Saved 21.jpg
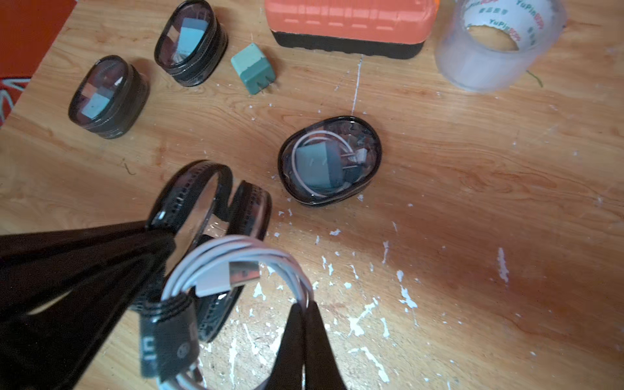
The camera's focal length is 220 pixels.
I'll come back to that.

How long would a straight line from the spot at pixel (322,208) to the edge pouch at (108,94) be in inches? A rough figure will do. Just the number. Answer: 12
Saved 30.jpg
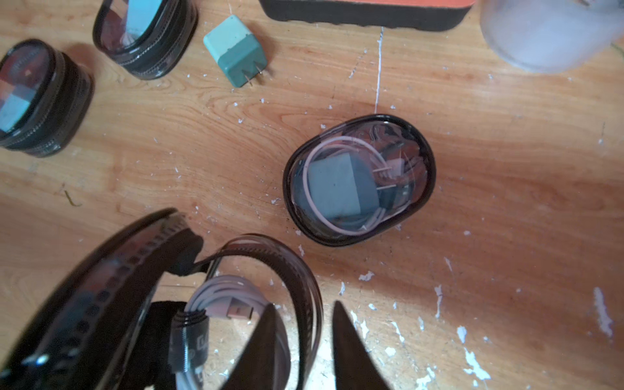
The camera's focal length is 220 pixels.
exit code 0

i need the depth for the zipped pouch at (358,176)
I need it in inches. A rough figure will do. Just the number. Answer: 6
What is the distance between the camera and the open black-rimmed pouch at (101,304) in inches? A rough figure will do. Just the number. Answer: 2
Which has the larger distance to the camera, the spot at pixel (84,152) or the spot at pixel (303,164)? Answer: spot at pixel (84,152)
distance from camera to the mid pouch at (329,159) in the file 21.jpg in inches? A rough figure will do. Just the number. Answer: 10
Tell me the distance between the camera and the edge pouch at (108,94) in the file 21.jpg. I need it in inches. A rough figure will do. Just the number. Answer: 11
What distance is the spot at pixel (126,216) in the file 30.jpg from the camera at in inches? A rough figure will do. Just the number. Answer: 8
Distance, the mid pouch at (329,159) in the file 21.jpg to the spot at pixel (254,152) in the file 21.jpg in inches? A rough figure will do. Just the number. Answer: 4
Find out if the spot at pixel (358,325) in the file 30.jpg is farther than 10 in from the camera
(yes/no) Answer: No.
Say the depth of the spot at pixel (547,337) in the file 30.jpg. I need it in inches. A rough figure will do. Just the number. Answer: 6
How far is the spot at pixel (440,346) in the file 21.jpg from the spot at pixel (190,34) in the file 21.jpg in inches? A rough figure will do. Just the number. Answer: 17
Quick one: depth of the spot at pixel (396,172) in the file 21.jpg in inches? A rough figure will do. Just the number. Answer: 10
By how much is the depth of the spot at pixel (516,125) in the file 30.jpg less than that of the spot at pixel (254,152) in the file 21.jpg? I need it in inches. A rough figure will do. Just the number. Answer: 4
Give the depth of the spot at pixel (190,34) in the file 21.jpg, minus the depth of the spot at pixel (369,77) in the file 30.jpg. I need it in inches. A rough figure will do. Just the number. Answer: 4
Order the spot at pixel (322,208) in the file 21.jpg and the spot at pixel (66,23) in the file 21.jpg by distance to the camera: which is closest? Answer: spot at pixel (322,208) in the file 21.jpg
